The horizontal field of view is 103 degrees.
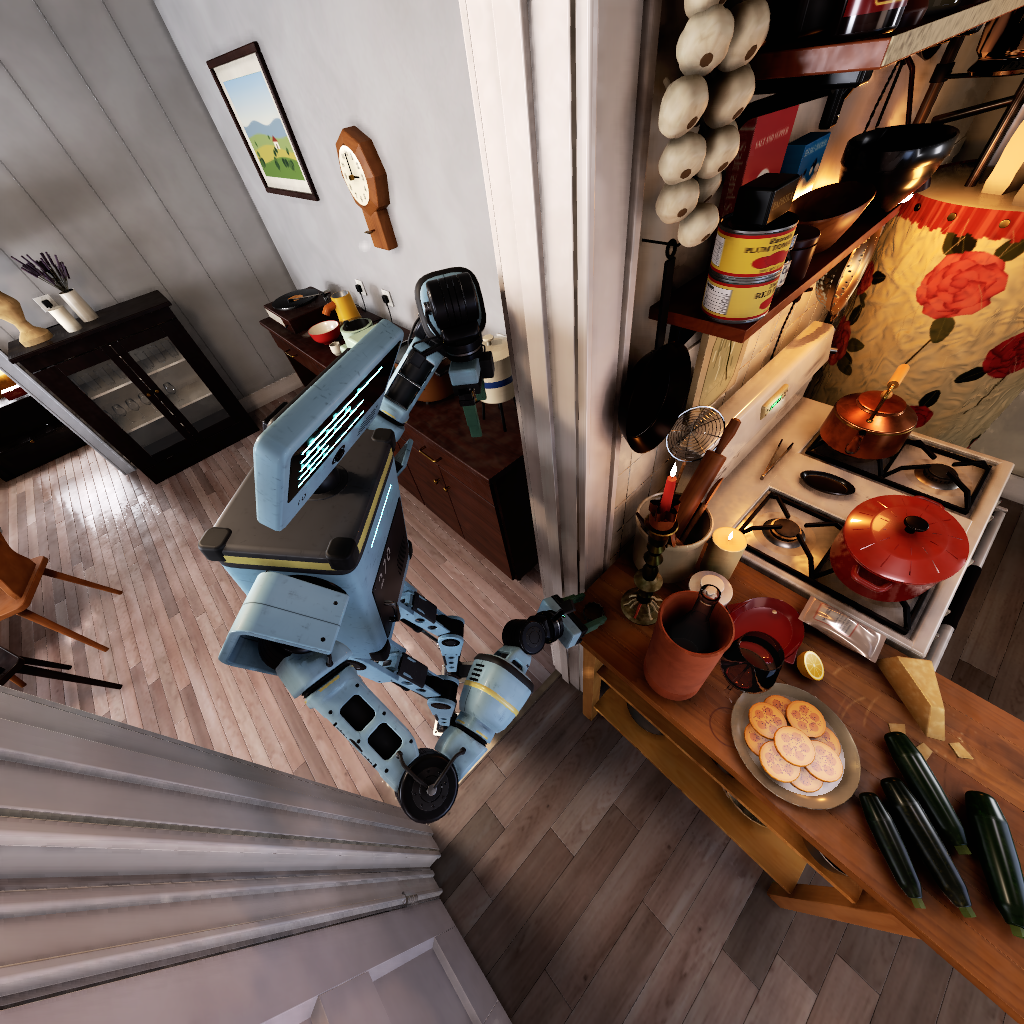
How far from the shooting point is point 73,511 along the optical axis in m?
3.04

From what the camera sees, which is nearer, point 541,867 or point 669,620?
point 669,620

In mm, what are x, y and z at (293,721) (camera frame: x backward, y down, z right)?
(-1822, 943, -984)

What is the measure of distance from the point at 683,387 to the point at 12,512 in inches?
189.79

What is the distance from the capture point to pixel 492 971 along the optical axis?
1.25 m

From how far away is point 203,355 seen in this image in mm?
2926

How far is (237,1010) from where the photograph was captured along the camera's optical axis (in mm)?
502

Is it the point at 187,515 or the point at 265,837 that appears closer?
the point at 265,837

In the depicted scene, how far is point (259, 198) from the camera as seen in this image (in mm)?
2866

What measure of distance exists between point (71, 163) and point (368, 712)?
147.51 inches

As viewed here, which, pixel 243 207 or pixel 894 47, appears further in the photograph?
pixel 243 207

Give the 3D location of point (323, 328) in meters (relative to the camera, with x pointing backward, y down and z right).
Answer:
(-2.388, -1.083, -1.112)

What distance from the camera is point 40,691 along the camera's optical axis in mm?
2086

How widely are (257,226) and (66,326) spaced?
1.44m

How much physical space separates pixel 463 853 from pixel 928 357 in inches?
86.29

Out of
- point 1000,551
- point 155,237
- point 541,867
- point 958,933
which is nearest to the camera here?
point 958,933

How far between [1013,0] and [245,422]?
400.4 cm

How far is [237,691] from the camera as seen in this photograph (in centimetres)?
194.8

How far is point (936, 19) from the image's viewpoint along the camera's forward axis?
16.13 inches

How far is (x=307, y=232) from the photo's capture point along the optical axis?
2612 mm

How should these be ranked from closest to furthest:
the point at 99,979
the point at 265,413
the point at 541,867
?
the point at 99,979
the point at 541,867
the point at 265,413

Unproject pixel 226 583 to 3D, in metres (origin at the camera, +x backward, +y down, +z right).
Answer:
(-2.394, 0.423, -1.689)

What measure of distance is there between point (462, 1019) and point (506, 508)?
4.621ft
